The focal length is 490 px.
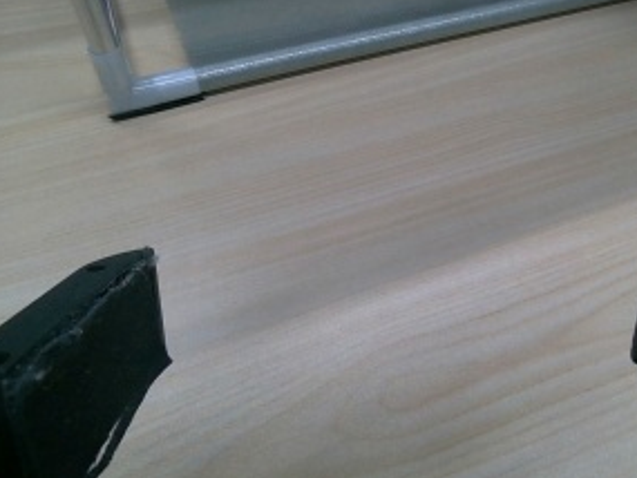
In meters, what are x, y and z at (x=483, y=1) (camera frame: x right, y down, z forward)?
(0.084, -0.121, 0.241)

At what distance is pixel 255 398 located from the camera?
13.4cm

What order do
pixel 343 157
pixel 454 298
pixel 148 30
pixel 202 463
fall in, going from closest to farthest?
pixel 202 463 → pixel 454 298 → pixel 343 157 → pixel 148 30

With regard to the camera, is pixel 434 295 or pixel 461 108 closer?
pixel 434 295

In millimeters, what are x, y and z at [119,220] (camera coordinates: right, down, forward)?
(-68, -6, 171)

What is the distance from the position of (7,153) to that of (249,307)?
0.117 m

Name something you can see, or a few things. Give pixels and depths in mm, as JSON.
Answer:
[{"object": "rack", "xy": [155, 88], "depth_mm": 197}]

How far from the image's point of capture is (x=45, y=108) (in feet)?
0.674

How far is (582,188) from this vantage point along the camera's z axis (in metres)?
0.175

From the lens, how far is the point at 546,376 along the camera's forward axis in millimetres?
135

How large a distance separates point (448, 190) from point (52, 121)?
6.22 inches

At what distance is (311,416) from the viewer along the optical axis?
0.131 metres

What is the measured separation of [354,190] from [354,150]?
0.067 feet

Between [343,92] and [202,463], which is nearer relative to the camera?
[202,463]

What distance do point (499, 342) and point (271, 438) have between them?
71 millimetres

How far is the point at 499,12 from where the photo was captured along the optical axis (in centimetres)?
22.8

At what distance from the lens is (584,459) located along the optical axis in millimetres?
122

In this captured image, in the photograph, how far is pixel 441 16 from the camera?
0.225m
